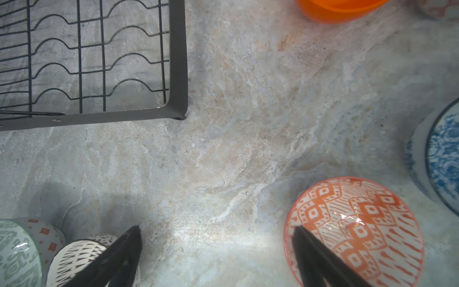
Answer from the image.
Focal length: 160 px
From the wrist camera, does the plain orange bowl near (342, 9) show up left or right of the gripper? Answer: right
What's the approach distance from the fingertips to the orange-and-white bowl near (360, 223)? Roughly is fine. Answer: 60 mm
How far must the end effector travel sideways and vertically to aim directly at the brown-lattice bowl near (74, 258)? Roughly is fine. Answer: left by 185 mm, down by 134 mm
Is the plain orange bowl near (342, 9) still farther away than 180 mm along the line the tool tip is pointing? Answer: no
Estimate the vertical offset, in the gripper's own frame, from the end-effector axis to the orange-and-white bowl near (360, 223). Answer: down by 69 mm
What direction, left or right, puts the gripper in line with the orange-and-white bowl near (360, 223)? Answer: right
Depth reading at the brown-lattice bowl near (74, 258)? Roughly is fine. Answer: 211 mm
